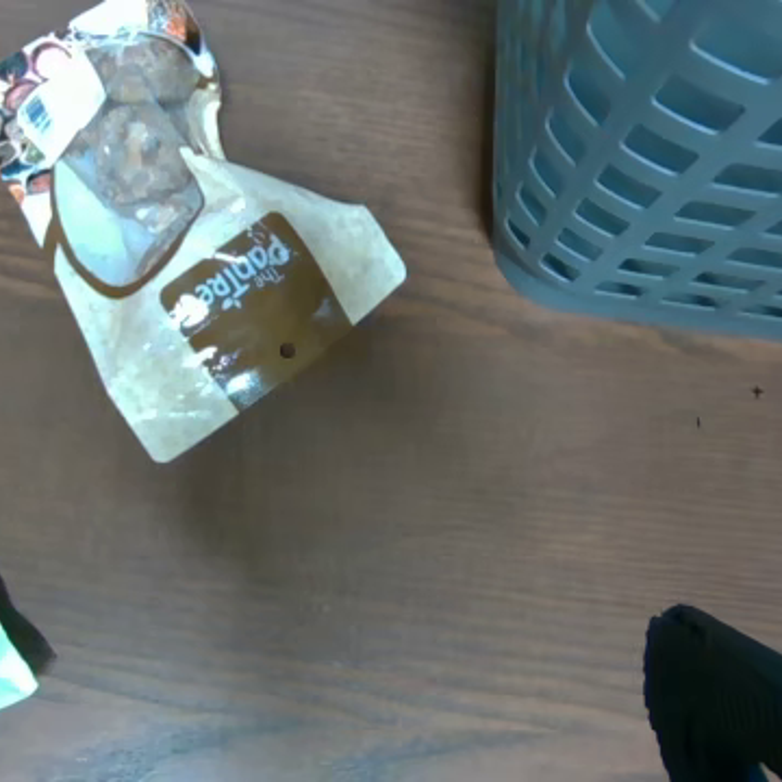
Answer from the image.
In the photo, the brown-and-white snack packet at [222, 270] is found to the left of the gripper.
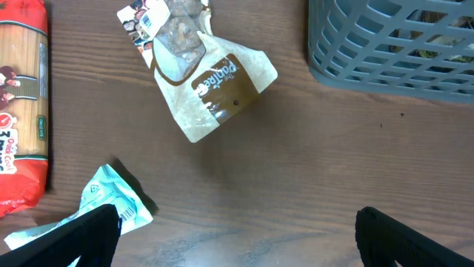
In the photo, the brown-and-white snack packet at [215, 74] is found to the left of the gripper.
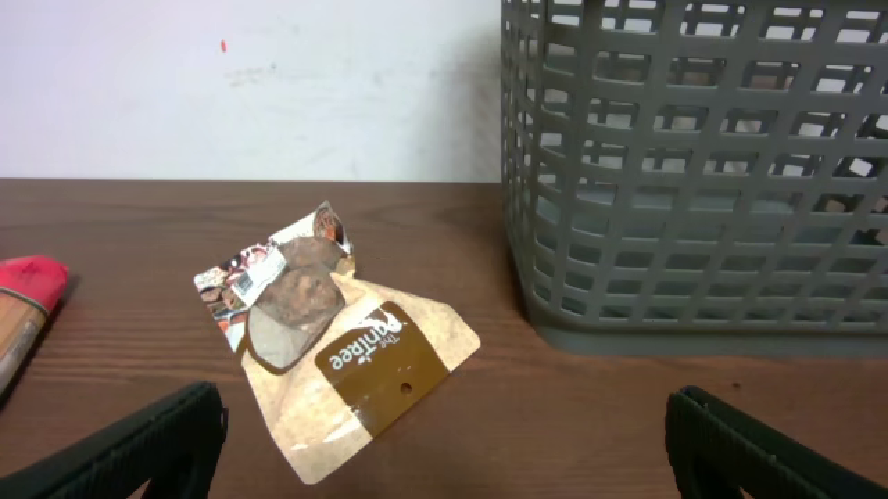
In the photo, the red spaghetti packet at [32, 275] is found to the left of the gripper.
